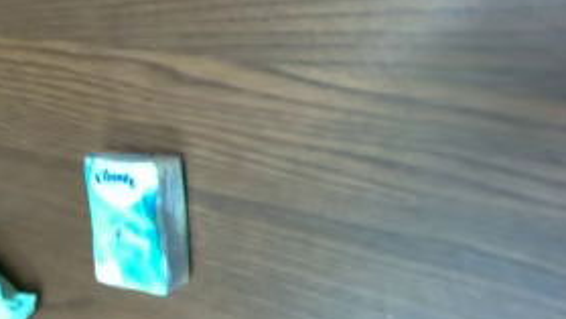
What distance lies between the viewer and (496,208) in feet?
1.01

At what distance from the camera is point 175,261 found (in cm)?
36.4

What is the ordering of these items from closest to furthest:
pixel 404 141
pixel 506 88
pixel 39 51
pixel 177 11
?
pixel 506 88
pixel 404 141
pixel 177 11
pixel 39 51

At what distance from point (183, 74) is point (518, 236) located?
176mm

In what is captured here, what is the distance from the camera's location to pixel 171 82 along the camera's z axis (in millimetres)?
356

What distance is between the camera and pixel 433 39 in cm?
30.1

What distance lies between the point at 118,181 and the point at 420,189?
0.15 metres

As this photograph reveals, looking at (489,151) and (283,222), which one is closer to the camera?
(489,151)

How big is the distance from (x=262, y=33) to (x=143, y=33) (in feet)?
0.24

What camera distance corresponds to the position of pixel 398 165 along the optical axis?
0.32m

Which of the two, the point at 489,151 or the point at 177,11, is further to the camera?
the point at 177,11

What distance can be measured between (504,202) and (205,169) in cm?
14.6

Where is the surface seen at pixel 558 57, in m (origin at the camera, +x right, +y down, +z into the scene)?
(0.107, -0.041, 0.286)

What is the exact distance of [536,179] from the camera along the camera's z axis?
29.9 cm

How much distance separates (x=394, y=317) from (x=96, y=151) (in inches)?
7.46

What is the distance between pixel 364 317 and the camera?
1.130 ft

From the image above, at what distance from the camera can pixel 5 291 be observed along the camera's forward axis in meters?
0.42

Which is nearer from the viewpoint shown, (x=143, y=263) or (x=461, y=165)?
(x=461, y=165)

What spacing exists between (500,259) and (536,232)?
0.02 metres

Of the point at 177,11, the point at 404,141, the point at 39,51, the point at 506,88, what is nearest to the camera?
the point at 506,88

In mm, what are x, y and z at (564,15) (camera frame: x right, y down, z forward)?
(108, -57, 281)

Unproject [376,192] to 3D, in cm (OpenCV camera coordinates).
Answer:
(4.2, 1.5, 32.7)

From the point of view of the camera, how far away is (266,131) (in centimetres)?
34.1
